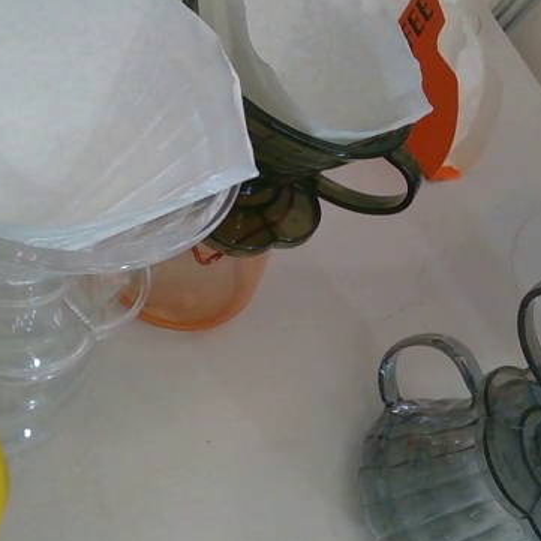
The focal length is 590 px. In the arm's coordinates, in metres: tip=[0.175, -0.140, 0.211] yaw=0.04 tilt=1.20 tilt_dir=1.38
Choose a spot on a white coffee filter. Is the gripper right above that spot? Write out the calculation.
White coffee filter: pixel (3, 87)
Spot straight below the gripper: below the image
Offset right in the image ≈ -0.069 m
Offset up in the image ≈ 0.113 m
Image right, in the arm's axes = (cos(yaw), sin(yaw)) = (cos(0.04), sin(0.04)) = (0.999, 0.040)
Image up, in the arm's axes = (-sin(yaw), cos(yaw)) = (-0.040, 0.999)
Move = offset right × image right + offset up × image up = -0.069 × (0.999, 0.040) + 0.113 × (-0.040, 0.999) = (-0.073, 0.110) m
Goal = tip + move = (0.175, -0.140) + (-0.073, 0.110) = (0.102, -0.030) m
Length of the move = √((-0.073)² + 0.110²) = 0.132 m
Lined up (within 0.02 m)? 0.132 ≥ 0.02, so no
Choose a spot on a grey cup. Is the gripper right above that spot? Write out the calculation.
Grey cup: pixel (453, 492)
Spot straight below the gripper: below the image
Offset right in the image ≈ 0.162 m
Offset up in the image ≈ 0.050 m
Image right, in the arm's axes = (cos(yaw), sin(yaw)) = (cos(0.04), sin(0.04)) = (0.999, 0.040)
Image up, in the arm's axes = (-sin(yaw), cos(yaw)) = (-0.040, 0.999)
Move = offset right × image right + offset up × image up = 0.162 × (0.999, 0.040) + 0.050 × (-0.040, 0.999) = (0.160, 0.056) m
Goal = tip + move = (0.175, -0.140) + (0.160, 0.056) = (0.335, -0.084) m
Length of the move = √(0.160² + 0.056²) = 0.170 m
Lined up (within 0.02 m)? 0.170 ≥ 0.02, so no
